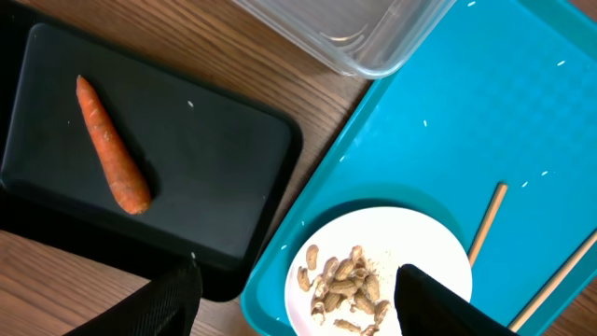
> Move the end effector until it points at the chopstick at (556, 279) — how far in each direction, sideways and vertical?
Right by 27.4 cm; down by 17.4 cm
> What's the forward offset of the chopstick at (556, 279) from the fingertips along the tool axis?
16.5 cm
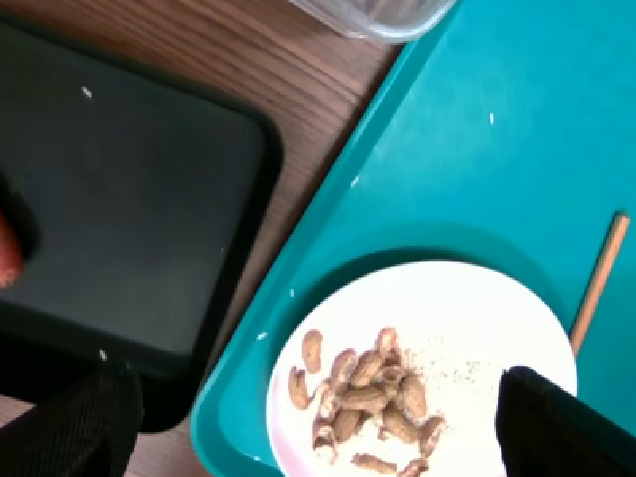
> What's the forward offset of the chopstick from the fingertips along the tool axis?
19.7 cm
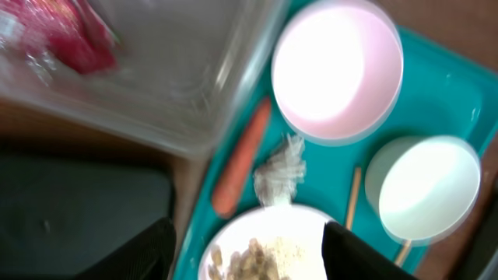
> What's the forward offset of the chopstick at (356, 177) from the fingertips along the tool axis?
17.8 cm
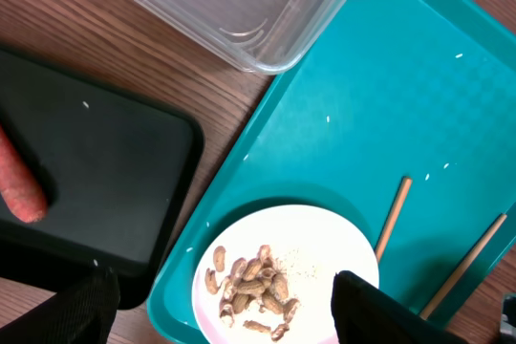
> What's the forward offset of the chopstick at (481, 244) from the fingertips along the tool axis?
19.1 cm
